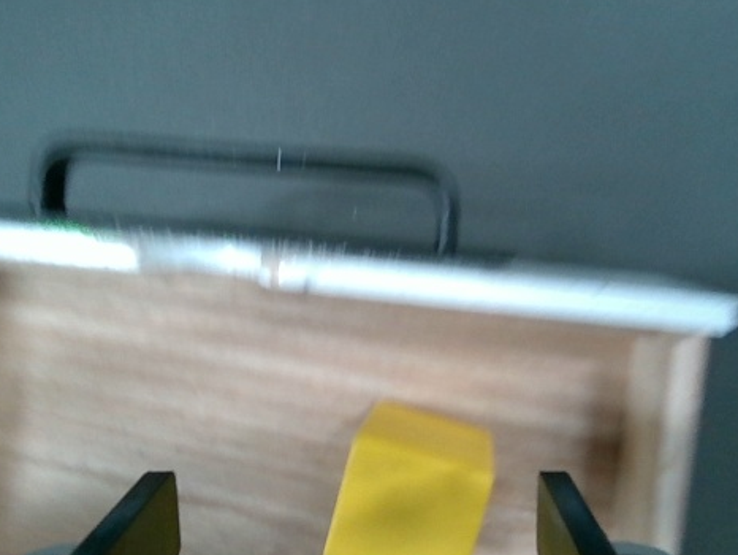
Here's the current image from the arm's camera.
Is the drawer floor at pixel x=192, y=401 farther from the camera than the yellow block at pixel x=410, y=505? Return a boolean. True
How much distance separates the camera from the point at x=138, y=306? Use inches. 10.5 inches.
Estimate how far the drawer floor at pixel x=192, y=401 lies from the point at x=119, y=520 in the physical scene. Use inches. 5.6 inches.
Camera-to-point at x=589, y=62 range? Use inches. 12.9 inches.
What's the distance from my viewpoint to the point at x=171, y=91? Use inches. 14.6 inches.
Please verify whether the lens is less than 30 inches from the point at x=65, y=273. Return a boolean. True
